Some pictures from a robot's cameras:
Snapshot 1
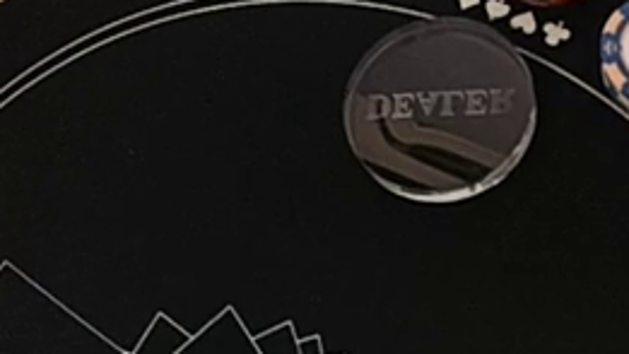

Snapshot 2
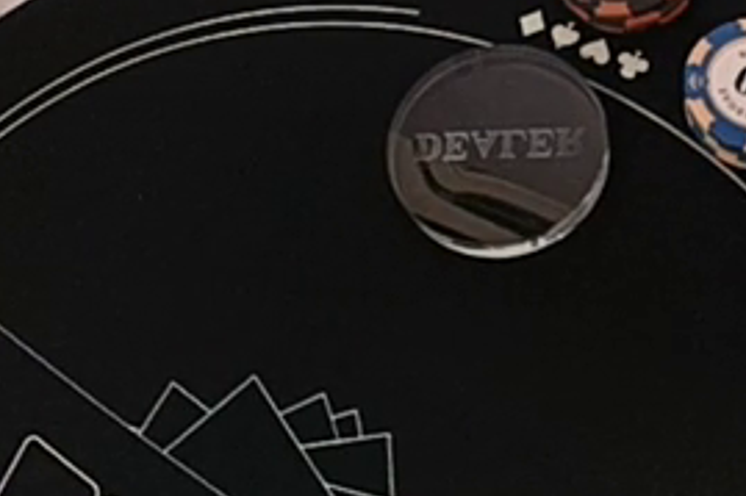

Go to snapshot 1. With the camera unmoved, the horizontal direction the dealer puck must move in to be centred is left.
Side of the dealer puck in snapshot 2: right.
